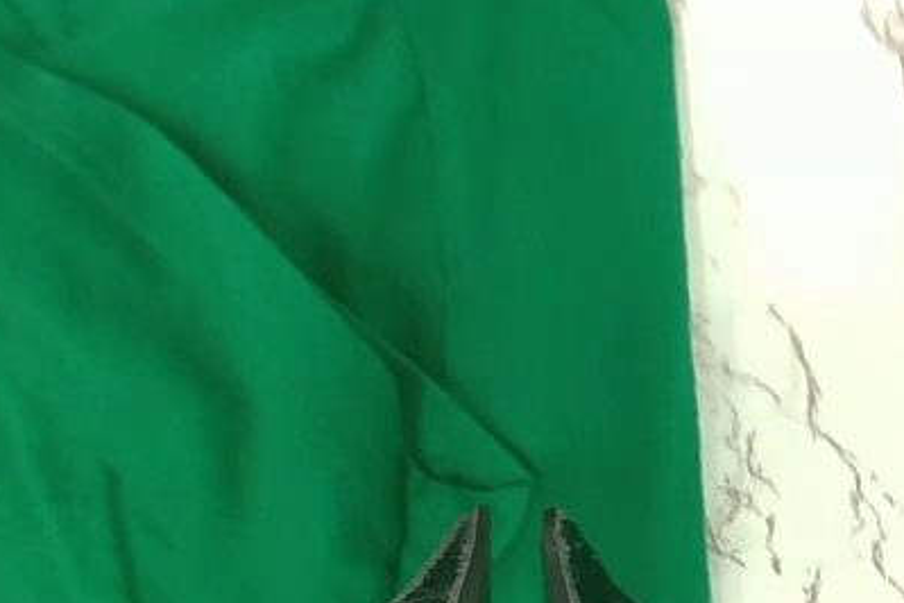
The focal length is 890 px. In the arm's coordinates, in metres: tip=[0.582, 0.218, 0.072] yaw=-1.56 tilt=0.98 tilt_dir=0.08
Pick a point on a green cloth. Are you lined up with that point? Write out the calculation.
Green cloth: pixel (250, 252)
Where the gripper would land if lowered vertically: (532, 534)
Gap right in the image ≈ -0.061 m
Gap up in the image ≈ 0.061 m
Image right, in the arm's axes = (cos(yaw), sin(yaw)) = (cos(-1.56), sin(-1.56)) = (0.011, -1.000)
Image up, in the arm's axes = (-sin(yaw), cos(yaw)) = (1.000, 0.011)
Move = gap right × image right + gap up × image up = -0.061 × (0.011, -1.000) + 0.061 × (1.000, 0.011) = (0.060, 0.062) m
Goal = tip + move = (0.582, 0.218) + (0.060, 0.062) = (0.642, 0.280) m
Length of the move = √(0.060² + 0.062²) = 0.086 m
Lined up (within 0.02 m)? 0.086 ≥ 0.02, so no
